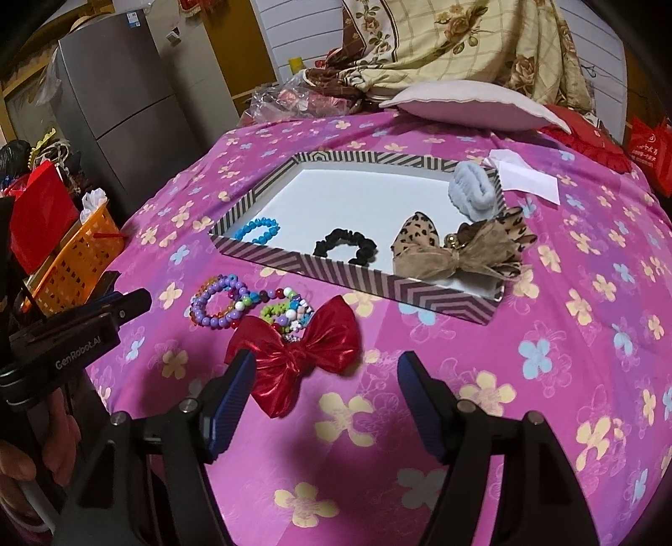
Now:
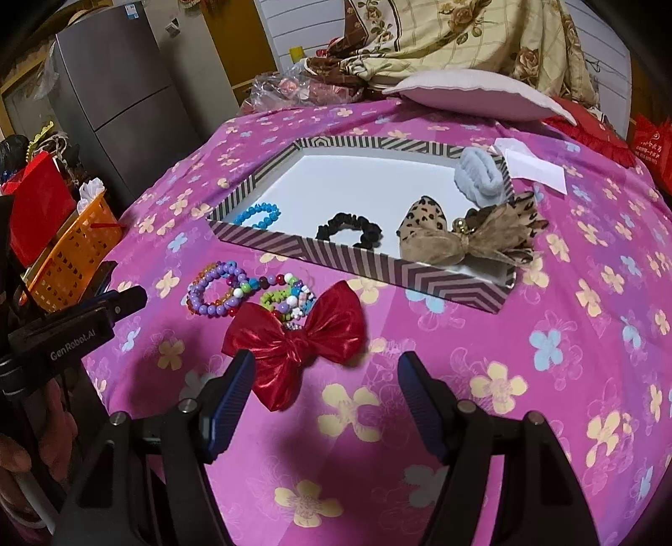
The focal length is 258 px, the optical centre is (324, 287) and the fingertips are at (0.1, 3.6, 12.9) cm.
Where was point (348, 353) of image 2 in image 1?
[343, 363]
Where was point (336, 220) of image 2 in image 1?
[333, 236]
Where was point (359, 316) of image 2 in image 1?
[354, 329]
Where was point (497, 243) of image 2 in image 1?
[486, 258]
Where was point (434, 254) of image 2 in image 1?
[426, 269]
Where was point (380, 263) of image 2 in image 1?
[374, 279]
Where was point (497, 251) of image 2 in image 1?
[486, 266]
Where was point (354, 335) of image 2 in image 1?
[349, 347]
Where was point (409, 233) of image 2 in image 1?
[402, 249]
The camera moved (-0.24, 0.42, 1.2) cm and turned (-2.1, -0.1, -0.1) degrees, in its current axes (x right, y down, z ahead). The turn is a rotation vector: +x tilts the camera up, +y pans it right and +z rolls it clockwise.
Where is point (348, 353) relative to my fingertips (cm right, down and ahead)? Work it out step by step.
In image 1: (343, 363)
Lens distortion: small
Corrected for the turn = (343, 363) rotated by (2.1, 0.1, 0.1) degrees = (343, 353)
Disparity in x = 343 - 348 = -5 px, too small to triangulate
Estimated depth: about 16.8 cm
Right of the camera = (x - centre x) * depth / focal length = (348 - 324) * 16.8 / 258 = 1.6 cm
Down from the camera = (y - centre y) * depth / focal length = (353 - 287) * 16.8 / 258 = 4.3 cm
From the fingertips = (right, down, depth) - fingertips = (1.6, 4.3, 16.8) - (0.1, 3.6, 12.9) = (1.5, 0.7, 3.9) cm
Would closing now pinch that exact spot? no
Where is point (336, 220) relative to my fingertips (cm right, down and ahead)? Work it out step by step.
In image 1: (333, 236)
Lens distortion: small
Corrected for the turn = (333, 236) rotated by (2.1, 0.1, 0.1) degrees = (334, 226)
Disparity in y = 226 - 220 = 6 px, too small to triangulate
Estimated depth: about 25.9 cm
Right of the camera: about 1.2 cm
Down from the camera: about -6.9 cm
From the fingertips = (right, down, depth) - fingertips = (1.2, -6.9, 25.9) - (0.1, 3.6, 12.9) = (1.1, -10.5, 13.0) cm
Would closing now pinch that exact spot? no
